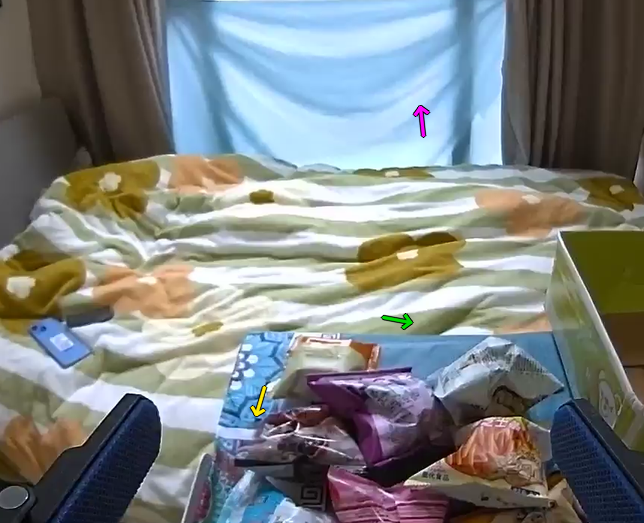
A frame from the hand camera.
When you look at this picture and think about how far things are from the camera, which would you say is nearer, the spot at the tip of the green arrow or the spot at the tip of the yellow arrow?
spot at the tip of the yellow arrow
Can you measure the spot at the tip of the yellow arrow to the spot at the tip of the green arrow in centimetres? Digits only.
43
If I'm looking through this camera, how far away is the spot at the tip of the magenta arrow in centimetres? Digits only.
154
